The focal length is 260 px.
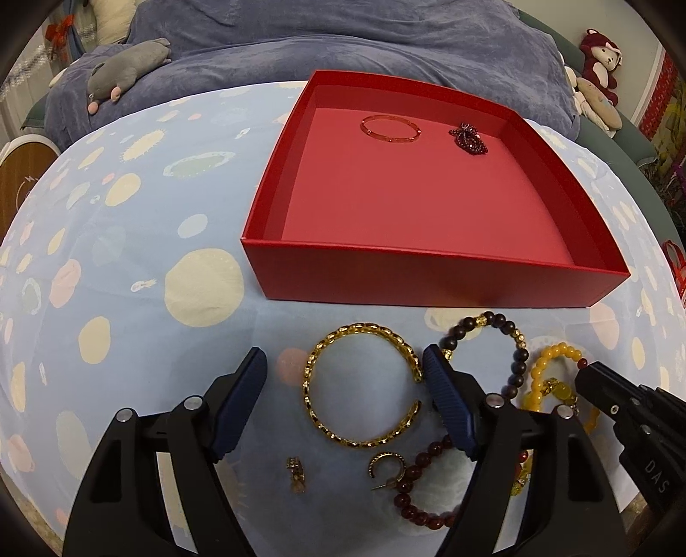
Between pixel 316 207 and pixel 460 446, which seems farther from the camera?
pixel 316 207

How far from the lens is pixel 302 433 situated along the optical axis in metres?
0.103

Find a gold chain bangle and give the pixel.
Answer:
(360, 385)

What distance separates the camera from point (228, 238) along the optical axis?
0.509 feet

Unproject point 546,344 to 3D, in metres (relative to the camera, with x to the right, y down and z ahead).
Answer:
(0.131, 0.042, 0.130)

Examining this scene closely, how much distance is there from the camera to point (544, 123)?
675 millimetres

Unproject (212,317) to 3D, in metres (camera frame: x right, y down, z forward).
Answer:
(-0.070, 0.021, 0.128)

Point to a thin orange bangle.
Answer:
(390, 127)

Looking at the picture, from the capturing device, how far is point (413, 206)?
17.7cm

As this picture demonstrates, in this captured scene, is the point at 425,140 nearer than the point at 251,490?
No

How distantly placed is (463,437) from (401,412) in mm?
50

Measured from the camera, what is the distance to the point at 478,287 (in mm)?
117

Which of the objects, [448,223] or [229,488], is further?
[448,223]

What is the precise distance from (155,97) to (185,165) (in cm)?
75.0

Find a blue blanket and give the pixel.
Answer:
(343, 43)

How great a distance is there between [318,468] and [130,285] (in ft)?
0.512

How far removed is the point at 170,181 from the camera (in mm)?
184

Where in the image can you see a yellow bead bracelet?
(552, 385)

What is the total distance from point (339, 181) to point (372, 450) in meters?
0.172

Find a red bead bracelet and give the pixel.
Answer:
[420,484]

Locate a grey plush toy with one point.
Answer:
[124, 68]

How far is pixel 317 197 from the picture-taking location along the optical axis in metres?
0.175

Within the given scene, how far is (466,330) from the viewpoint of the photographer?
13.0cm
